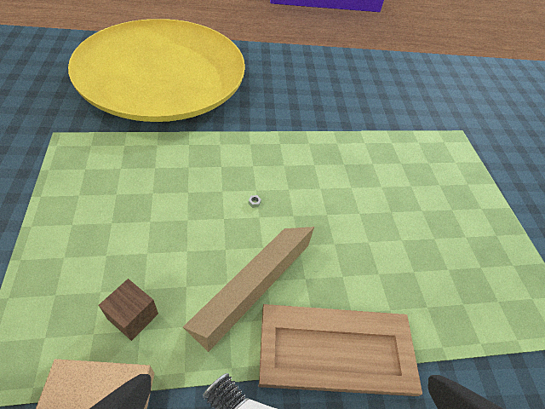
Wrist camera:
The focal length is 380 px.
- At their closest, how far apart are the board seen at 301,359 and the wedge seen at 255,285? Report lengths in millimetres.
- ~9 millimeters
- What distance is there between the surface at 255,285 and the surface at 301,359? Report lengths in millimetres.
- ~76 millimeters
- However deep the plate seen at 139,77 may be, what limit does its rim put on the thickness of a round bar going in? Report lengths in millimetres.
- ~238 millimeters
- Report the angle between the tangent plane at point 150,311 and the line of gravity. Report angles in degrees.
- ~0 deg
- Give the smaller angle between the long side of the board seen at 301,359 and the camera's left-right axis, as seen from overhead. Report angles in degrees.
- ~2 deg
